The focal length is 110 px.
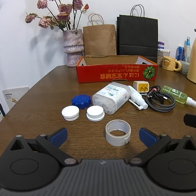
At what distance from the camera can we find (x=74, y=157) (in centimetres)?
16.6

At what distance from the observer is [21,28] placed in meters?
0.623

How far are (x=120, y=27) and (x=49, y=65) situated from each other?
1.909 feet

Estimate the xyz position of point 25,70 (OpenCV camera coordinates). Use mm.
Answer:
(-636, -245, 809)

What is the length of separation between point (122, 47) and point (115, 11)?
28.6 centimetres

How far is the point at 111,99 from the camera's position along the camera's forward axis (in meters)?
0.243

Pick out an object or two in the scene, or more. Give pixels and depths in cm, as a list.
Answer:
- red box [116, 72]: 41.2 cm
- tape roll [117, 132]: 20.9 cm
- table [43, 90]: 40.7 cm

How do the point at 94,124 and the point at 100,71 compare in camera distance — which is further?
the point at 100,71

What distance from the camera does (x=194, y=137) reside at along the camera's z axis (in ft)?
0.540

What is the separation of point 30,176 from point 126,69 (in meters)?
0.419

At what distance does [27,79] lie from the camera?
0.857 metres

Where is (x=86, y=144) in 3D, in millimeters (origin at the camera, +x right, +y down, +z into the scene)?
(-21, 83, 190)

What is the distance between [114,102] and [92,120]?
2.47 inches

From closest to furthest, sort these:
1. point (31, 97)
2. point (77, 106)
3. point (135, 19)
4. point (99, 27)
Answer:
point (77, 106) < point (31, 97) < point (135, 19) < point (99, 27)

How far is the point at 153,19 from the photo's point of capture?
50.8 centimetres

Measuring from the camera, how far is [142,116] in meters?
0.244

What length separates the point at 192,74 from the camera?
41.6cm

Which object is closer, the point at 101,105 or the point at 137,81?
the point at 101,105
